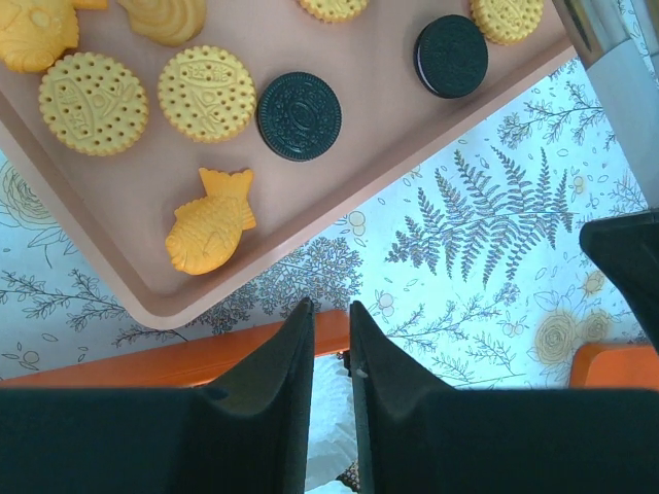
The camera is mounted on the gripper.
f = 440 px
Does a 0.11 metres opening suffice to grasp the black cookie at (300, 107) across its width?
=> yes
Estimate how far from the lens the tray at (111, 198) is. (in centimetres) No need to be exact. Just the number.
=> 23
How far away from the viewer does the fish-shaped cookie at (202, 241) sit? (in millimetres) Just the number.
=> 223
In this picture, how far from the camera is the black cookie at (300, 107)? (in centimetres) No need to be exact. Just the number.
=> 24
